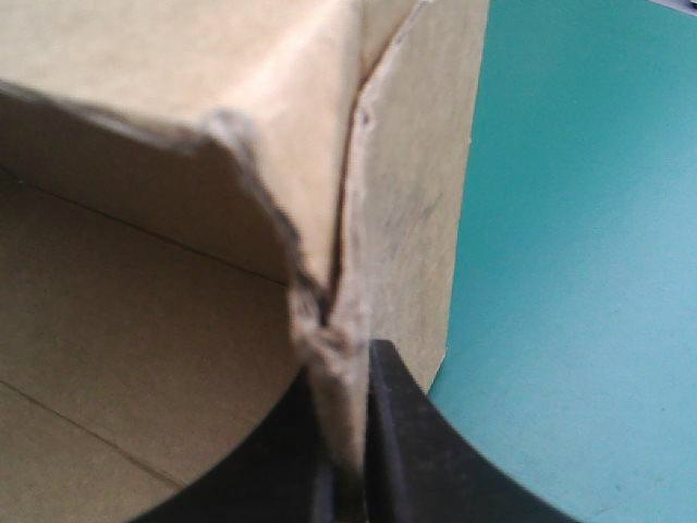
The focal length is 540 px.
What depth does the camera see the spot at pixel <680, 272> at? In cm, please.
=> 27.1 centimetres
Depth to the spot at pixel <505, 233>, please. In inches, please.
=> 11.7 inches
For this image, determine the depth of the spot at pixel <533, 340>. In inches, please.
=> 10.2 inches
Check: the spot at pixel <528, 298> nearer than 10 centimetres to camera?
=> nope
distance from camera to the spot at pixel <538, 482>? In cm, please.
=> 22.3 centimetres
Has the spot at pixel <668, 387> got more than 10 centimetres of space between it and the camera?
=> yep
